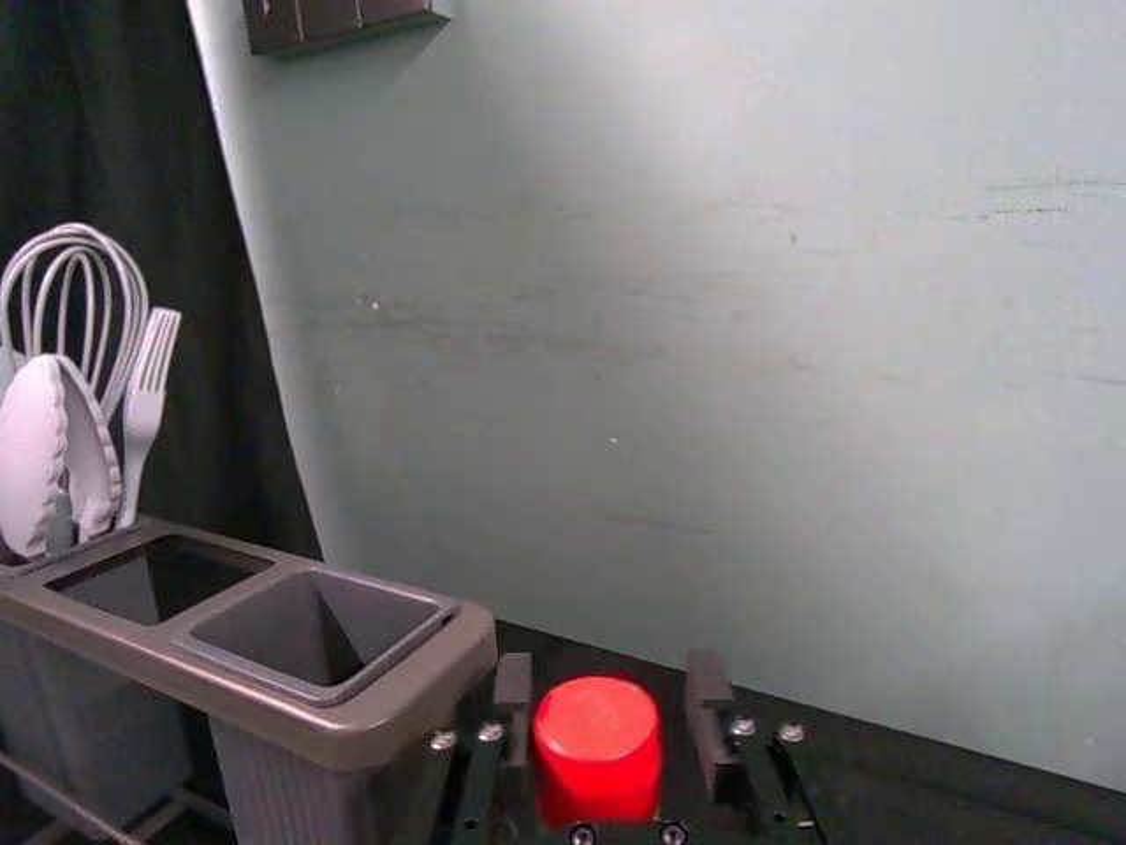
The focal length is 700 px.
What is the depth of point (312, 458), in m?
1.008
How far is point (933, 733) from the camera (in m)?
0.684
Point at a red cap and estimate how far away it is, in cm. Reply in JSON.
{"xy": [599, 749], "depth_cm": 13.7}
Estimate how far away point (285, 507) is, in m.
0.904
